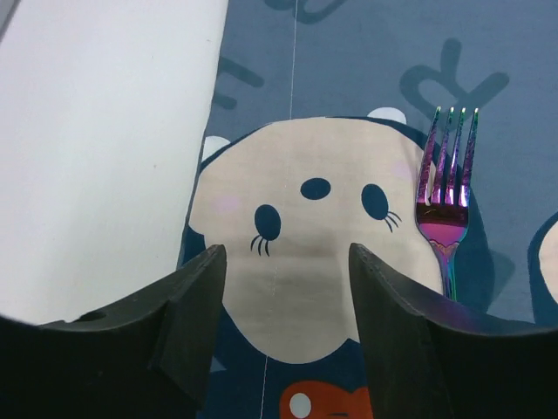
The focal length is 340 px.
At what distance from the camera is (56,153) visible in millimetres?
201

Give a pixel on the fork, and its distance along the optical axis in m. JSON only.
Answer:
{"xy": [447, 201], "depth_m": 0.171}

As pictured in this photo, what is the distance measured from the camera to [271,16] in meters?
0.224

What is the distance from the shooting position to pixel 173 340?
0.087 m

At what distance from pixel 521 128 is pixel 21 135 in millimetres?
293

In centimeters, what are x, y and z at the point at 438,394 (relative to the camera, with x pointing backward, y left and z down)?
(-6.6, -3.0, 3.6)

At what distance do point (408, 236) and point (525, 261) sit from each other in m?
0.055

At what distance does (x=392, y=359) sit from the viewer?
0.089 meters

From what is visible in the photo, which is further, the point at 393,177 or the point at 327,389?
the point at 393,177

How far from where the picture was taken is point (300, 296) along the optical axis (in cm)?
16.1

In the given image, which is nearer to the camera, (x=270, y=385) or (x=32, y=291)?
(x=270, y=385)

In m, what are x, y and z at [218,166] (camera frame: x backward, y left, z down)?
(-0.188, 0.036, -0.024)

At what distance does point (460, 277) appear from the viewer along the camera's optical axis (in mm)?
160

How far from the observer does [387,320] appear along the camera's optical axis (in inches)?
3.66

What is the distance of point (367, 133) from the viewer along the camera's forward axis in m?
0.189

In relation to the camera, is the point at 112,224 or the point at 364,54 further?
the point at 364,54

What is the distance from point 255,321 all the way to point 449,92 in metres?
0.166

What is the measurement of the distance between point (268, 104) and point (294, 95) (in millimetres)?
16
